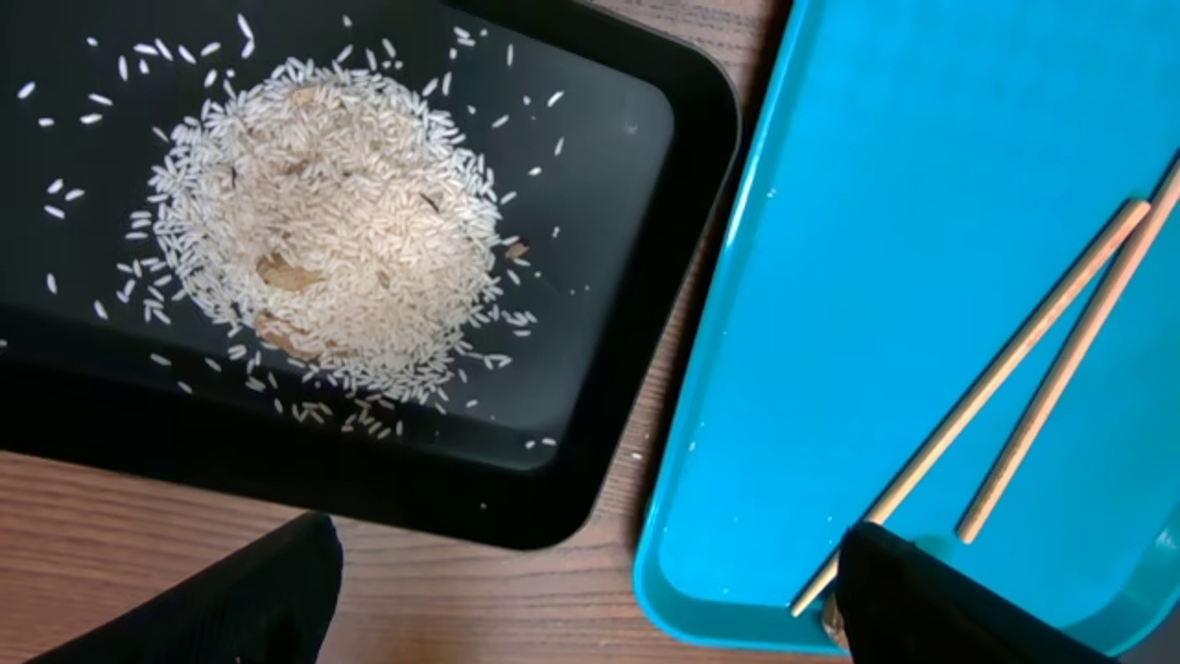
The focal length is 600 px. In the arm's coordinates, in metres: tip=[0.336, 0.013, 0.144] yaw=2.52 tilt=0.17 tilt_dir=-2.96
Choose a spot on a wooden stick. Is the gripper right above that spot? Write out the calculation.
Wooden stick: pixel (1120, 227)
Going straight down, the gripper lands at: (545, 295)
Error right in the picture ≈ 0.239 m
Error up in the picture ≈ 0.027 m
Picture right, in the arm's axes = (cos(yaw), sin(yaw)) = (cos(2.52), sin(2.52)) = (-0.813, 0.582)
Picture up, in the arm's axes = (-sin(yaw), cos(yaw)) = (-0.582, -0.813)
Move = error right · picture right + error up · picture up = 0.239 · (-0.813, 0.582) + 0.027 · (-0.582, -0.813) = (-0.210, 0.117) m
New position = tip + move = (0.336, 0.013) + (-0.210, 0.117) = (0.126, 0.130) m
Length of the move = √((-0.210)² + 0.117²) = 0.240 m
Lined up (within 0.02 m)? 0.240 ≥ 0.02, so no
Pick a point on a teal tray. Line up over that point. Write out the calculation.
Teal tray: pixel (968, 128)
Going straight down, the gripper lands at: (545, 295)
Error right in the picture ≈ 0.165 m
Error up in the picture ≈ 0.065 m
Picture right, in the arm's axes = (cos(yaw), sin(yaw)) = (cos(2.52), sin(2.52)) = (-0.813, 0.582)
Picture up, in the arm's axes = (-sin(yaw), cos(yaw)) = (-0.582, -0.813)
Move = error right · picture right + error up · picture up = 0.165 · (-0.813, 0.582) + 0.065 · (-0.582, -0.813) = (-0.172, 0.043) m
New position = tip + move = (0.336, 0.013) + (-0.172, 0.043) = (0.164, 0.056) m
Length of the move = √((-0.172)² + 0.043²) = 0.177 m
Lined up to begin with (within 0.02 m)? 0.177 ≥ 0.02, so no
